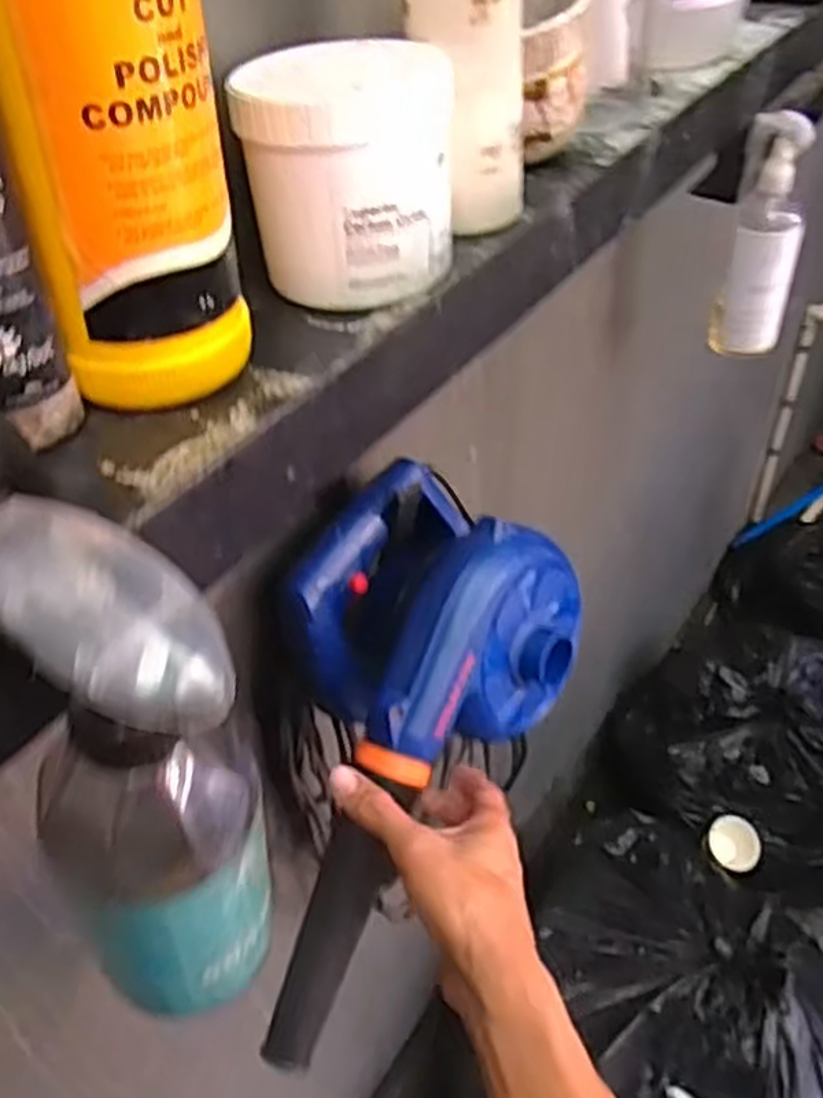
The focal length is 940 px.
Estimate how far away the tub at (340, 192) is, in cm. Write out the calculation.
Edges: (338, 40), (338, 311)
Physical span ≈ 12.8 cm
Apparent span = 311 - 40 = 271 px
Distance from the camera = focal length · physical span / apparent span = 940 · 12.8 / 271 = 44.4 cm
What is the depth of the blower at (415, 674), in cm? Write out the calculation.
Edges: (579, 583), (263, 1049)
Physical span ≈ 36.1 cm
Apparent span = √((579 - 263)² + (1049 - 583)²) = 563 px
Distance from the camera = focal length · physical span / apparent span = 940 · 36.1 / 563 = 60.3 cm
